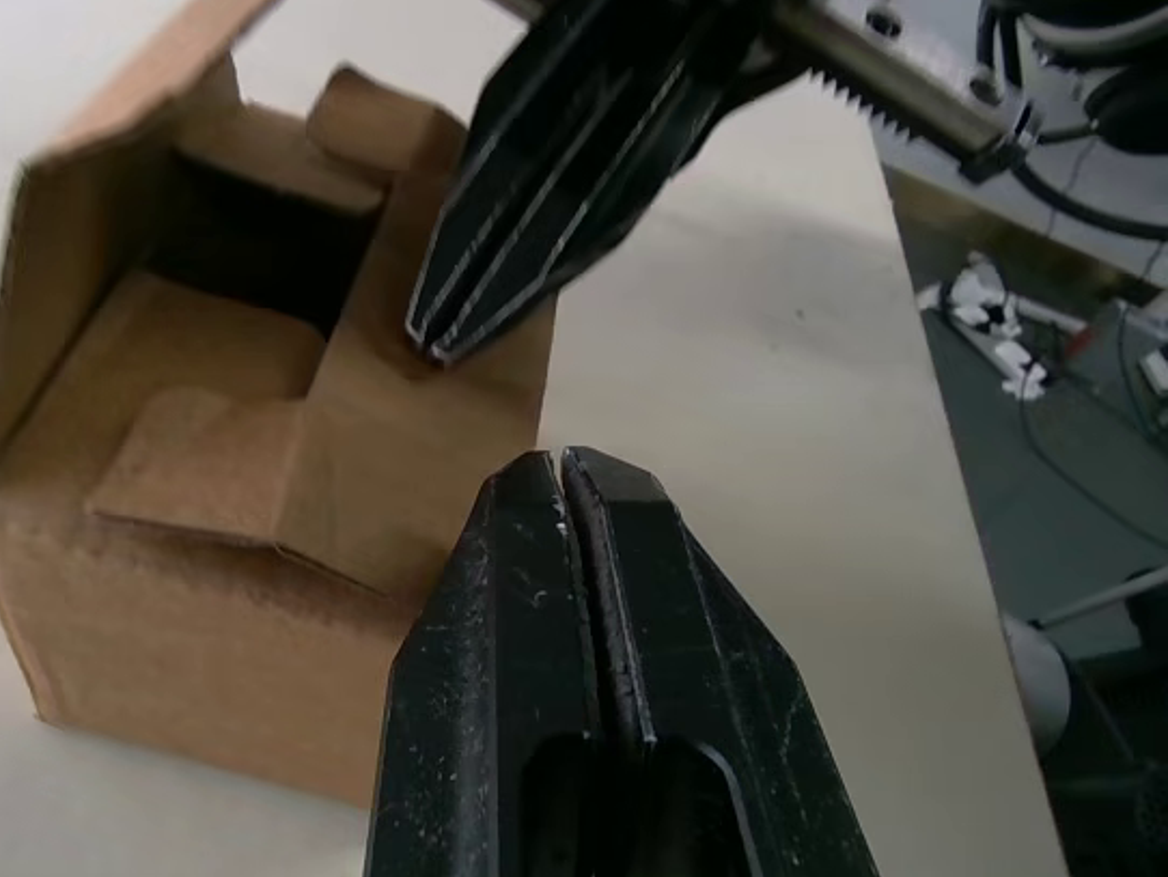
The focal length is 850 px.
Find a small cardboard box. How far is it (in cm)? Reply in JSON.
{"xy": [223, 477], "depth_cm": 9.7}
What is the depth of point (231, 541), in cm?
9.3
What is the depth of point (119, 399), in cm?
10.8
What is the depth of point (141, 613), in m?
0.104
